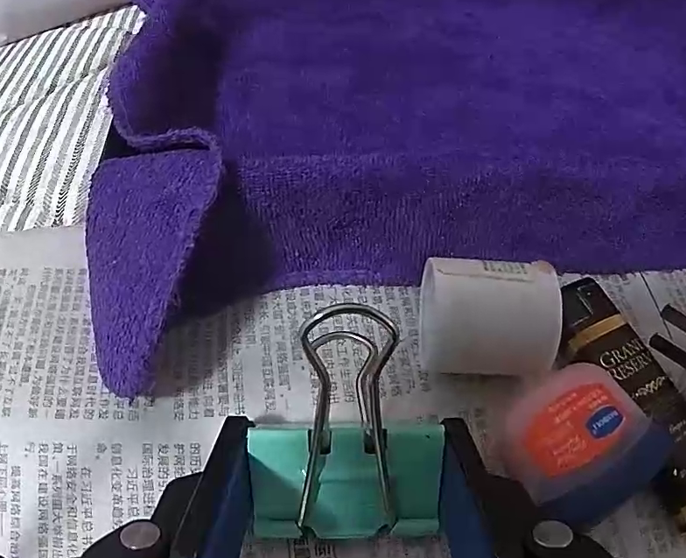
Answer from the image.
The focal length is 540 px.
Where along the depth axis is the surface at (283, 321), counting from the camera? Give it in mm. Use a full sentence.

As far as I can tell, the surface at (283, 321) is 147 mm from the camera.

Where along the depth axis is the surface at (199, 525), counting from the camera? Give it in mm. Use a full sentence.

As far as I can tell, the surface at (199, 525) is 75 mm from the camera.

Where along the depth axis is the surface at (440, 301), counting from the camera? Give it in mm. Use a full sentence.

As far as I can tell, the surface at (440, 301) is 121 mm from the camera.

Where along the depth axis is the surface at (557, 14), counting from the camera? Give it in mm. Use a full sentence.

As far as I can tell, the surface at (557, 14) is 277 mm from the camera.

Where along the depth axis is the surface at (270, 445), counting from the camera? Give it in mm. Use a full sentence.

As far as I can tell, the surface at (270, 445) is 105 mm from the camera.

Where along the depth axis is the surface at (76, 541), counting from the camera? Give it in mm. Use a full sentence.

As far as I can tell, the surface at (76, 541) is 104 mm from the camera.

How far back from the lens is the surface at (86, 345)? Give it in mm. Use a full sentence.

The depth at the surface at (86, 345) is 138 mm.

